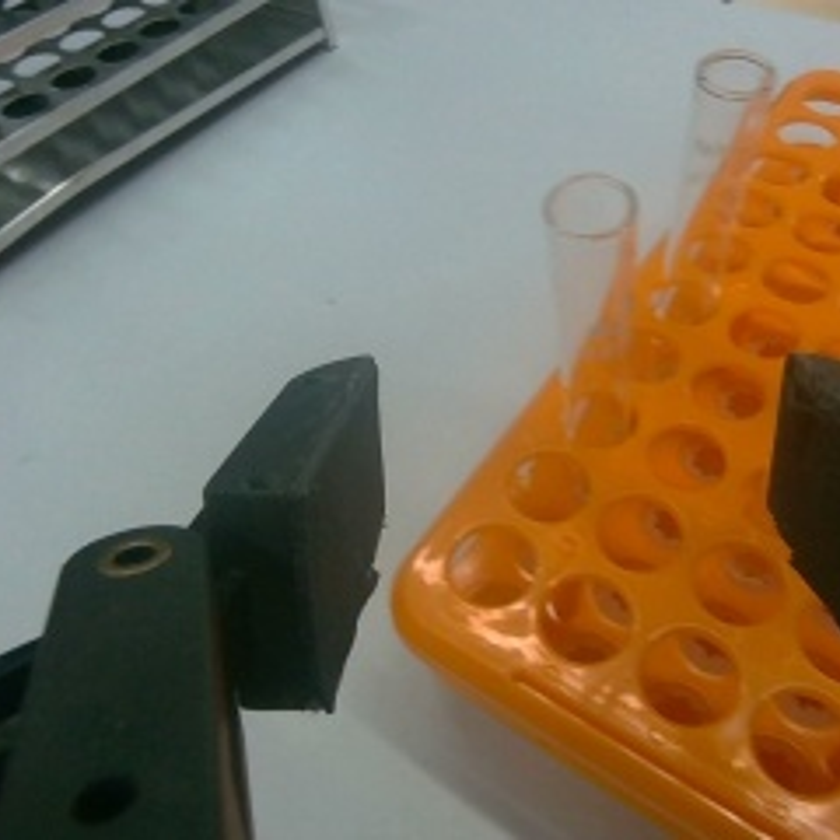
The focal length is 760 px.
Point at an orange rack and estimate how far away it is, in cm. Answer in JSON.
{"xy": [610, 607], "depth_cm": 15.3}
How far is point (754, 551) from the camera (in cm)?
15.6
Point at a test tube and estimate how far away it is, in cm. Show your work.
Position in the image: (589, 201)
Opposite edges: (558, 309), (631, 309)
Size in pixels = 631 − 558 = 73 px
Actual size ≈ 1.3 cm
Depth = focal length × actual size / size in pixels = 760 × 1.3 / 73 = 13.5 cm
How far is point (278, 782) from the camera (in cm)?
18.0
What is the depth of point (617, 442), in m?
0.17
